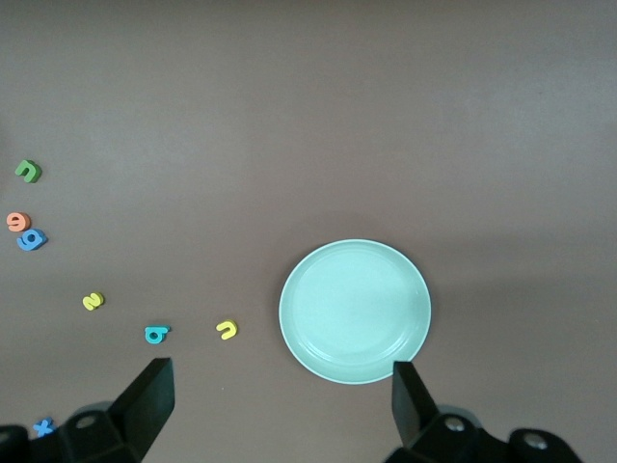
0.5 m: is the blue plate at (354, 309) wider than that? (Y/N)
N.
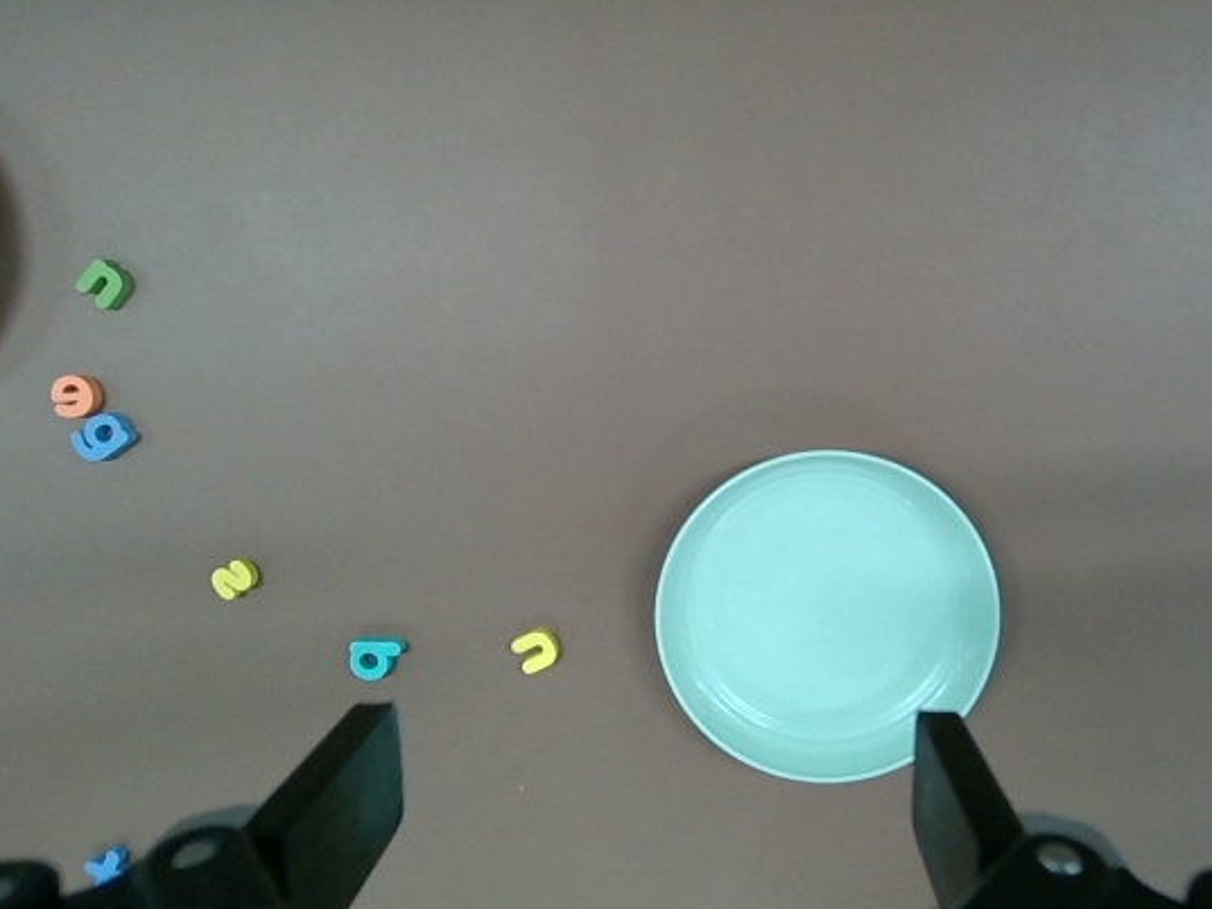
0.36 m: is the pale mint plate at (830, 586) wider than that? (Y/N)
N.
